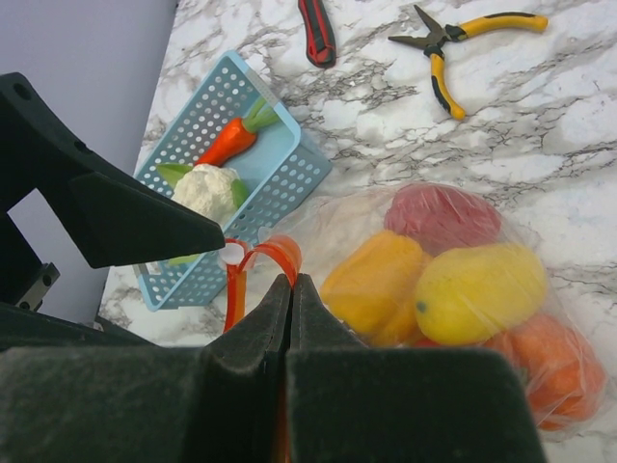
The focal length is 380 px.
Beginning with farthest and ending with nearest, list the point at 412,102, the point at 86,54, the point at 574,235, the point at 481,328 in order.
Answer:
the point at 86,54 > the point at 412,102 > the point at 574,235 > the point at 481,328

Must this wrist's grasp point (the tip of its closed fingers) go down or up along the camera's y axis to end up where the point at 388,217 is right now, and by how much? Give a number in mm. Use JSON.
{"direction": "up", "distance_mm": 33}

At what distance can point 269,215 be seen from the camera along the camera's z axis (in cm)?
45.5

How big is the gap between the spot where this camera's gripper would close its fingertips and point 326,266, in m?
0.285

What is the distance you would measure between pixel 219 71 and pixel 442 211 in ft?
1.230

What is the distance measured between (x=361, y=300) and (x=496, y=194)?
0.180 m

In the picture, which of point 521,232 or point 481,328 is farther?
point 521,232

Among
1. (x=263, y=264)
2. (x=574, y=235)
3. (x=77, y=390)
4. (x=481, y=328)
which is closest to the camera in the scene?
(x=77, y=390)

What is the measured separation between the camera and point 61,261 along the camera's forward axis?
690 millimetres

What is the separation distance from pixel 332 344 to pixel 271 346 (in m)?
0.013

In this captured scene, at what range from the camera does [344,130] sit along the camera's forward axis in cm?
46.1

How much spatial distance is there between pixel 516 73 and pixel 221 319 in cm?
44.6

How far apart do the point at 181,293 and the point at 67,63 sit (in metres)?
0.508

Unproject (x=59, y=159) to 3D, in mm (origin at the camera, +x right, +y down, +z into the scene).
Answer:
(-114, -34, 170)

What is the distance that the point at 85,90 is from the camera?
2.275ft

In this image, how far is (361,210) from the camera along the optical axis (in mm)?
420

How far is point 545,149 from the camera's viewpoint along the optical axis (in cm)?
33.2

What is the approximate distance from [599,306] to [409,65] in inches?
11.99

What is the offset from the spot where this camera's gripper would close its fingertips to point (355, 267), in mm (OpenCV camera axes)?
(39, 6, 132)

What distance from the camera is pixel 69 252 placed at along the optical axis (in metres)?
0.699

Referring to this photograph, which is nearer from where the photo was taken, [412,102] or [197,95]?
[412,102]

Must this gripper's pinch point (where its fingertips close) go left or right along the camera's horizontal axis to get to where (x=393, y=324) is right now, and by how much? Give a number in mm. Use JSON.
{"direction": "right", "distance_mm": 63}

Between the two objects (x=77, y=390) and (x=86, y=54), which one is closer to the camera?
(x=77, y=390)

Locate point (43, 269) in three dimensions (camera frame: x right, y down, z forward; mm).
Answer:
(-134, 18, 188)

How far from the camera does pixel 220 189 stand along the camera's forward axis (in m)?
0.469

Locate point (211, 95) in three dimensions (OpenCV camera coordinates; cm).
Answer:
(-13.8, -19.1, 52.2)

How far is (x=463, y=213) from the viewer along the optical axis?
29.1 centimetres
